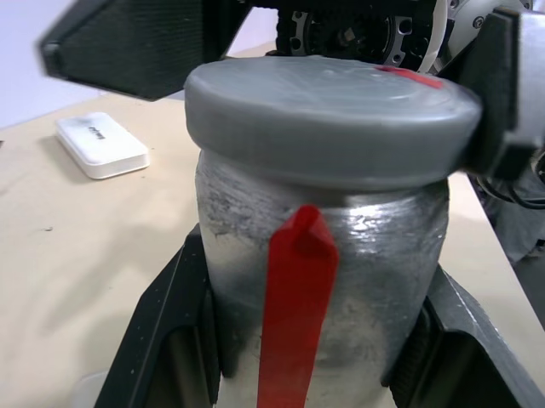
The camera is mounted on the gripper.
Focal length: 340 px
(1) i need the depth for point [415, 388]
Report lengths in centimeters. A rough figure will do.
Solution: 6 centimeters
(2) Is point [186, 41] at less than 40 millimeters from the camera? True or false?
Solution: false
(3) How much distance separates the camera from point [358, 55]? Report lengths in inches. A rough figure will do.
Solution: 5 inches
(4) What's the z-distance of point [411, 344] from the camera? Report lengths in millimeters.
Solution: 64 millimeters
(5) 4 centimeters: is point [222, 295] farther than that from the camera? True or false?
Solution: true
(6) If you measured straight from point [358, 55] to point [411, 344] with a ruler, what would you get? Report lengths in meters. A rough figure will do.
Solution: 0.10 meters
